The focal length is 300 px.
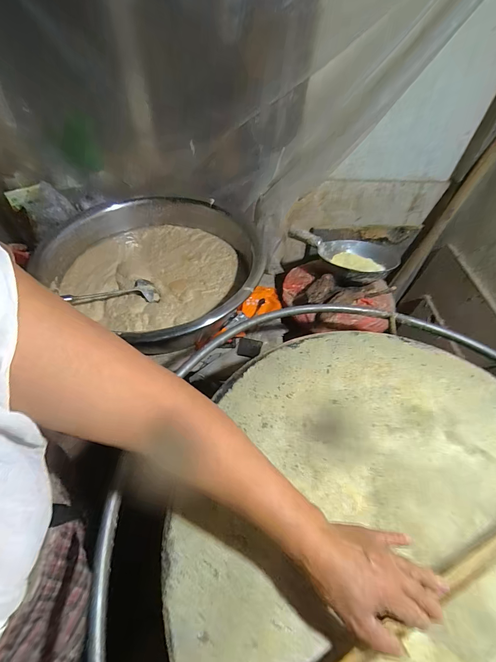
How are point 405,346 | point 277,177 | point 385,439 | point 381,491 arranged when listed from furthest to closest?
point 277,177
point 405,346
point 385,439
point 381,491

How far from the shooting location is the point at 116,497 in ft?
1.384

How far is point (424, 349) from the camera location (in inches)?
22.97

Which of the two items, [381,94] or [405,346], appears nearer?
[405,346]

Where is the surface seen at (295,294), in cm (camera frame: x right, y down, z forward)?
(14.0, -10.9, 88.1)

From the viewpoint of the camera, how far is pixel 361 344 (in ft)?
1.924

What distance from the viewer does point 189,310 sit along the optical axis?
0.796m

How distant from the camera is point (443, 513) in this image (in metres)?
0.400

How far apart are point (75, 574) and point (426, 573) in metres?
0.498

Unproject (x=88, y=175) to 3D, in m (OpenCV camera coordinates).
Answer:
(-0.519, -0.506, 0.968)

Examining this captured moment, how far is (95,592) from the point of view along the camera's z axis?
35.2 centimetres

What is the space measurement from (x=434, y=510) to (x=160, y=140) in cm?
118.4

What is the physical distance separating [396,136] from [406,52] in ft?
0.609

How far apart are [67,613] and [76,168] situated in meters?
1.121

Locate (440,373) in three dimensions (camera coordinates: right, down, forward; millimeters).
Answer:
(355, 78, 546)

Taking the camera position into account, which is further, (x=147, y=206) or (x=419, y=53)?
(x=147, y=206)

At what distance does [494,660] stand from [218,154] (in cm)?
117.0

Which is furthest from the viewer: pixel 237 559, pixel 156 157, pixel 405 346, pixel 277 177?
pixel 156 157

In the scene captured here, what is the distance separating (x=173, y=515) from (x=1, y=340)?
32.8 centimetres

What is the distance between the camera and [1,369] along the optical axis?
0.575 feet

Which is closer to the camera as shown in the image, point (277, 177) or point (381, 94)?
point (381, 94)

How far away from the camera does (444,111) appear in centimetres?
82.1

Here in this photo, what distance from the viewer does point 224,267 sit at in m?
0.893
